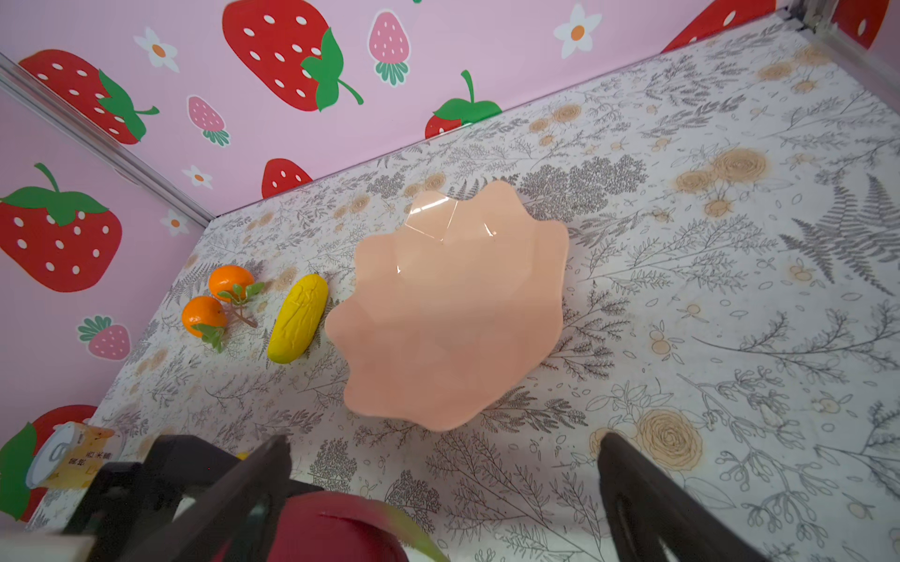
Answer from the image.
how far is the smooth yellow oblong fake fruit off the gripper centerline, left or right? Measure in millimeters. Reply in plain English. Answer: 179 millimetres to the left to line up with the smooth yellow oblong fake fruit.
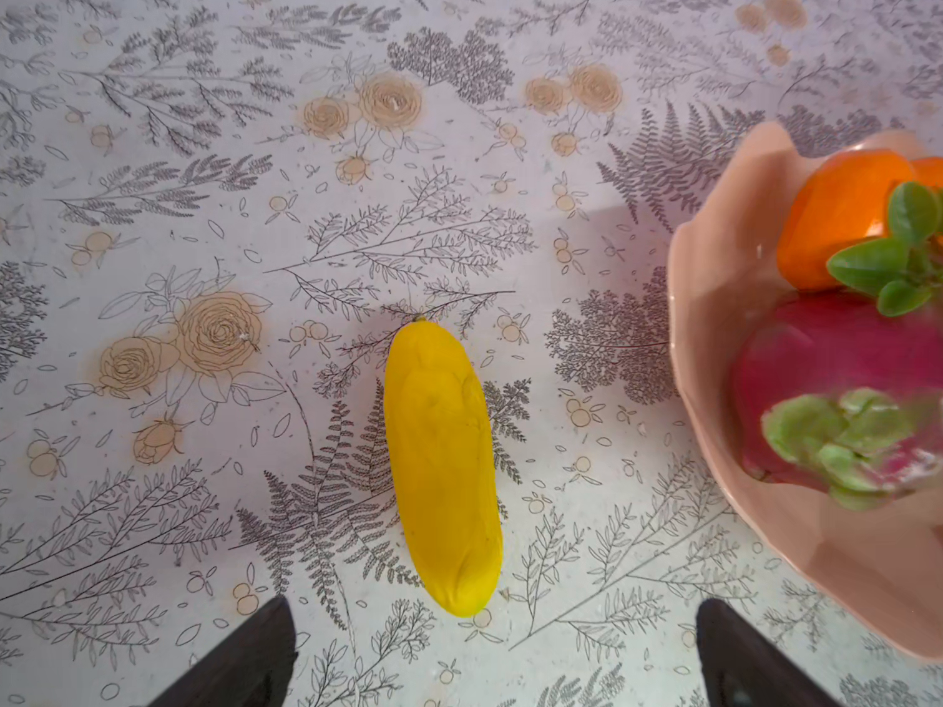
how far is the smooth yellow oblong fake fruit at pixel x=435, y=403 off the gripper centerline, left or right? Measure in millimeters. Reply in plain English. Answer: 26 millimetres to the left to line up with the smooth yellow oblong fake fruit.
